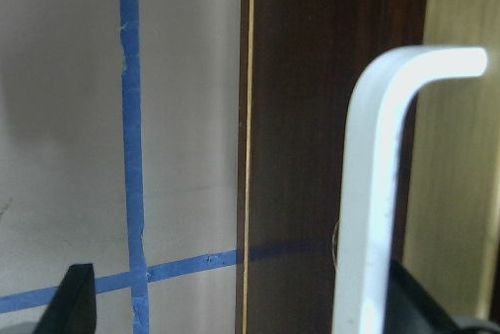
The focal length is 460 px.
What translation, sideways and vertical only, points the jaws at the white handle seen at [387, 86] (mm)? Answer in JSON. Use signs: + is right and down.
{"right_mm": 34, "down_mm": -68}
